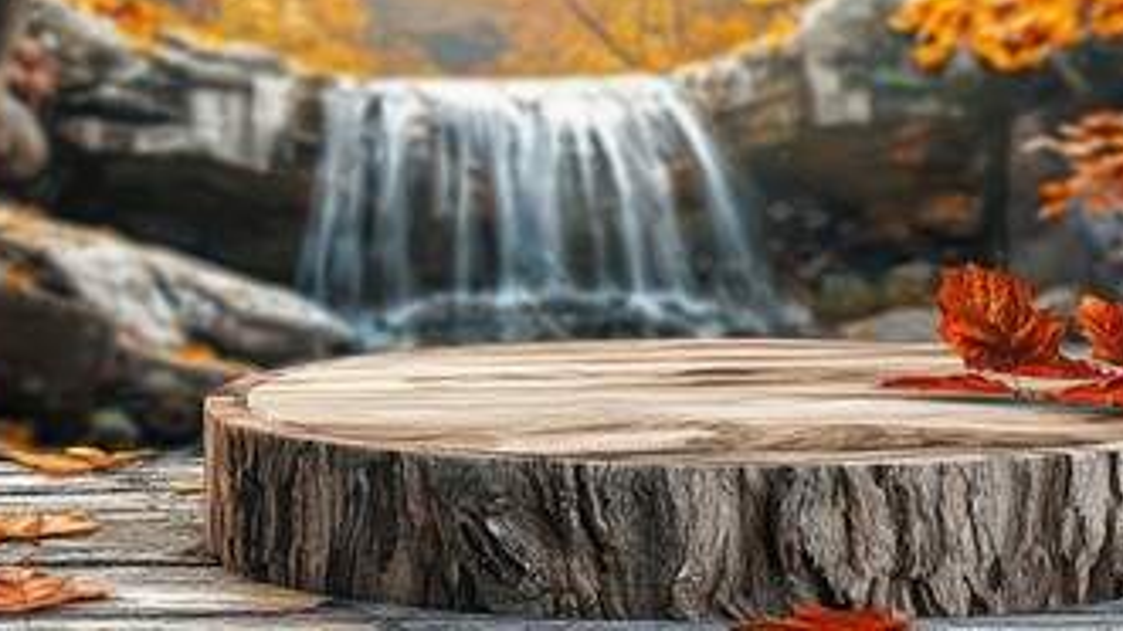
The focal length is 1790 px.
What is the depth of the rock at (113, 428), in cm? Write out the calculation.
Opposite edges: (84, 435), (142, 435)
Real size ≈ 27.5 cm
Size in pixels = 142 − 84 = 58 px
Depth = focal length × real size ÷ size in pixels = 1790 × 27.5 ÷ 58 = 848.7 cm
